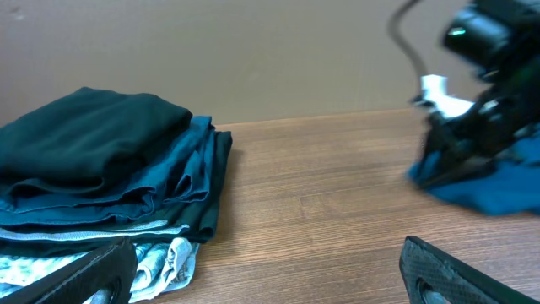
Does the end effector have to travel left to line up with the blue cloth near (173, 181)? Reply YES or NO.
YES

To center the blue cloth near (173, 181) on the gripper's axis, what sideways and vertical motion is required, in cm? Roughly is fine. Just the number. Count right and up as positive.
(-11, -9)

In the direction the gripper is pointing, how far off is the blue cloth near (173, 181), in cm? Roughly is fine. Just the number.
19

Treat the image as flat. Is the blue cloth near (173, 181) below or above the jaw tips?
above

